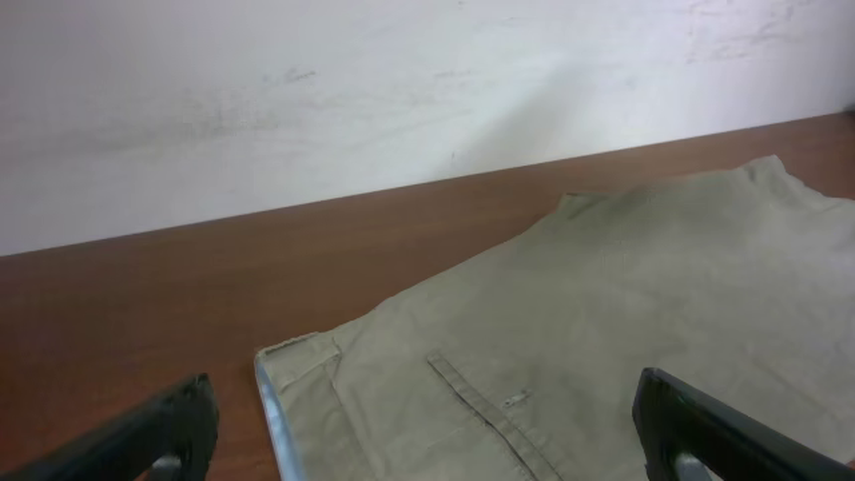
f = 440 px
The forward offset of the fabric near 684,275 from the gripper's fingertips along the gripper's pointing direction is 266 mm.
Relative to the end effector, the fabric near 684,275 falls on the right.
